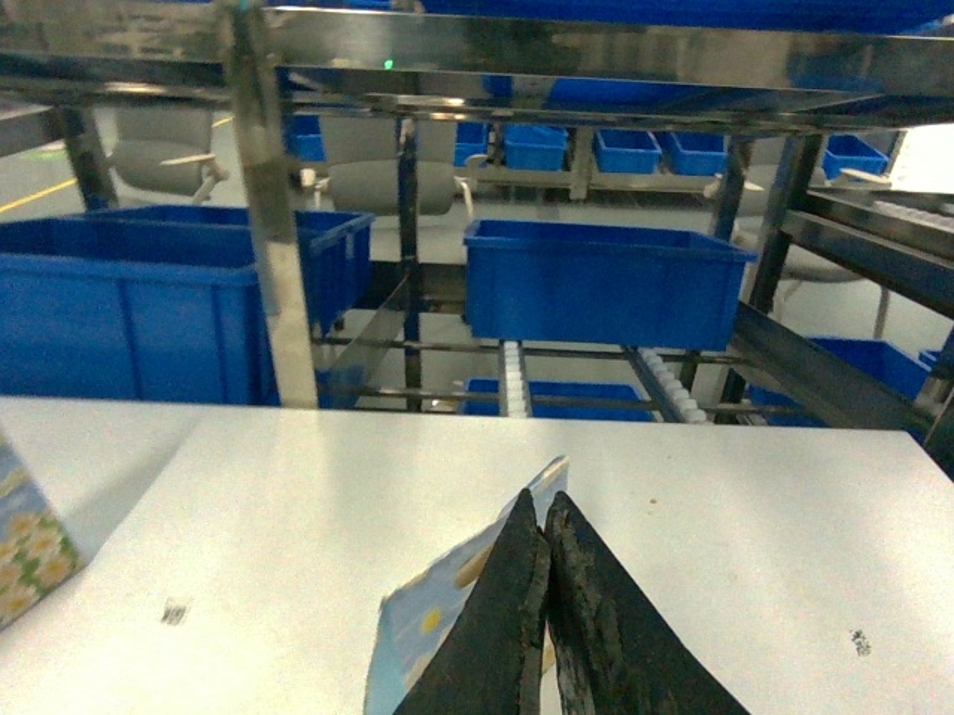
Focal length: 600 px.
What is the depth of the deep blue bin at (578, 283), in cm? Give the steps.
Actual size: about 42.8 cm
Edge pixels: (468, 278), (738, 292)
Size in the image = sqrt((738 - 468)^2 + (292 - 278)^2) = 270 px
Distance = focal length * actual size / size in the image = 600 * 42.8 / 270 = 95.1 cm
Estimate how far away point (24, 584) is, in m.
0.40
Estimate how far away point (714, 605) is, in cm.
42.9
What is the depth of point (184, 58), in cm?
44.3
